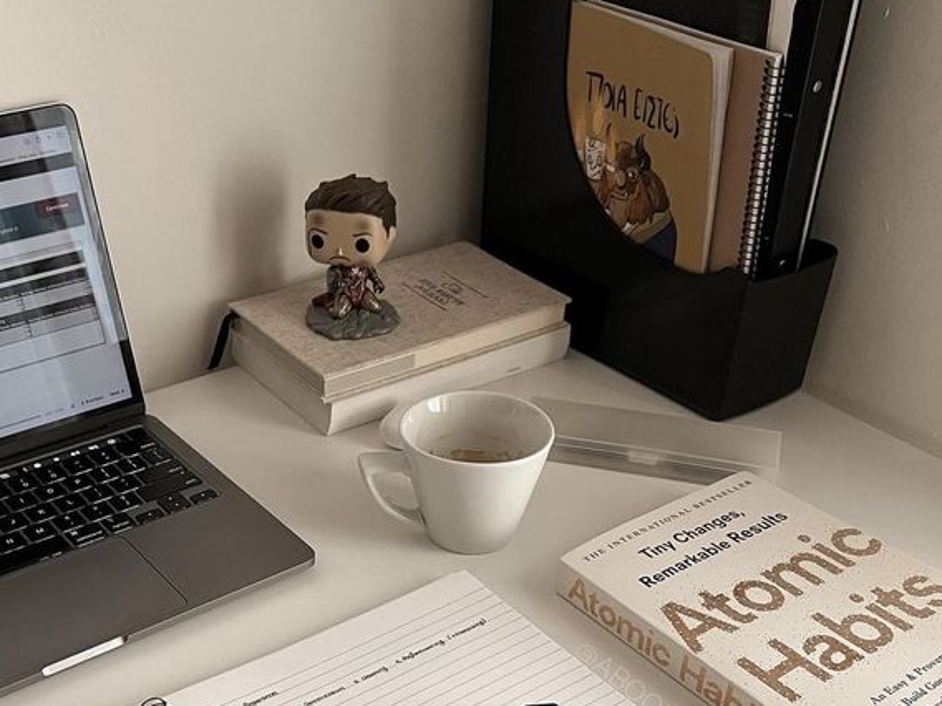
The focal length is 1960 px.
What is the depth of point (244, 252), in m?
1.21
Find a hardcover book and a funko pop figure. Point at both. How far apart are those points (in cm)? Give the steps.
Hardcover book: at (427, 328), depth ~ 117.4 cm
Funko pop figure: at (350, 256), depth ~ 113.6 cm
Gap in the image plane ~ 5.9 cm
Depth gap = 117.4 - 113.6 = 3.8 cm
Distance = sqrt(gap in the image plane**2 + depth gap**2) = sqrt(5.9**2 + 3.8**2) = 7.0 cm
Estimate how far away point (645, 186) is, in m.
1.13
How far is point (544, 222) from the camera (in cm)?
122.8
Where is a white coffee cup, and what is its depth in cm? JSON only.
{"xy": [463, 466], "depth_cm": 99.7}
